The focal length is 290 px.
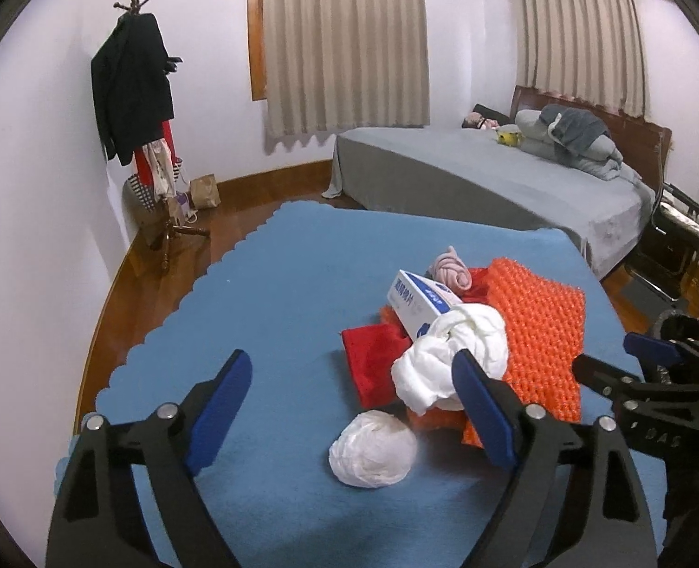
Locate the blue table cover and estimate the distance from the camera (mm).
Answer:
(276,273), 383 mm

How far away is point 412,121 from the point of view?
2369 millimetres

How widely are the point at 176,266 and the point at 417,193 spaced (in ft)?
4.296

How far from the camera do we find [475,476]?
160 mm

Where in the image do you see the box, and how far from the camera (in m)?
(420,300), 0.217 m

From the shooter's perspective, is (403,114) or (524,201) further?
(403,114)

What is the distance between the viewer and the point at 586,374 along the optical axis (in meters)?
0.116

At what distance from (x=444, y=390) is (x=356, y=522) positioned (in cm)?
11.3

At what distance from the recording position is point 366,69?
1922mm

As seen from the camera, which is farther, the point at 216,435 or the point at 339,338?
the point at 339,338

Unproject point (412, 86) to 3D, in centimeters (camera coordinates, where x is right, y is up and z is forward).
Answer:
(58.7, 184.0, 215.4)

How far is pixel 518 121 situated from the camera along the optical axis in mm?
1478

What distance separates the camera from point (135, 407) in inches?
8.12

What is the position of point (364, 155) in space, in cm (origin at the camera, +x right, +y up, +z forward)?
(8.6, 76.1, 157.5)

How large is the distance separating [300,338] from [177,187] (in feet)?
6.960

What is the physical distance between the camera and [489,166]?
40.09 inches

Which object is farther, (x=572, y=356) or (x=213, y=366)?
(x=213, y=366)

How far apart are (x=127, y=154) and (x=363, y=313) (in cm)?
142.8

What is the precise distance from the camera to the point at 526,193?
774mm

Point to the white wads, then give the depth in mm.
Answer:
(374,449), 156 mm
